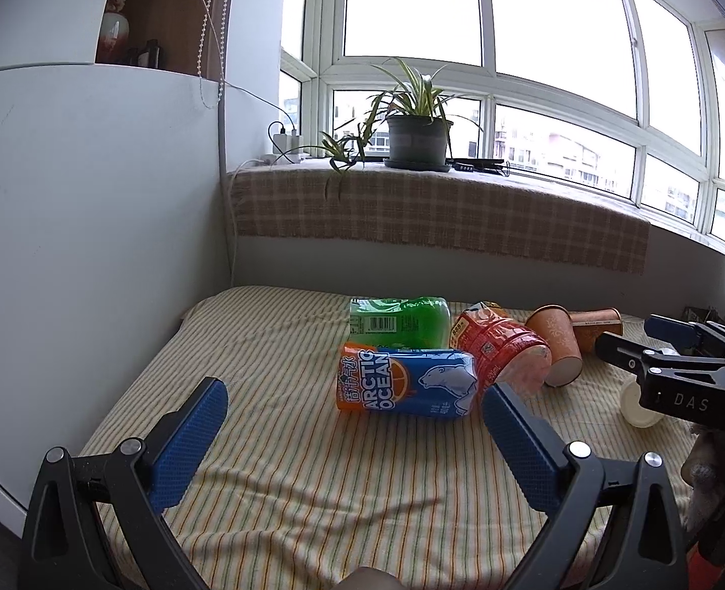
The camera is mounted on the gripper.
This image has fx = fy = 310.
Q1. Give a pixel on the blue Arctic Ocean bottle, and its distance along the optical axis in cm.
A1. (406,382), 25.4 cm

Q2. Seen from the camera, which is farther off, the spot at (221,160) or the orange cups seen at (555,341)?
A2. spot at (221,160)

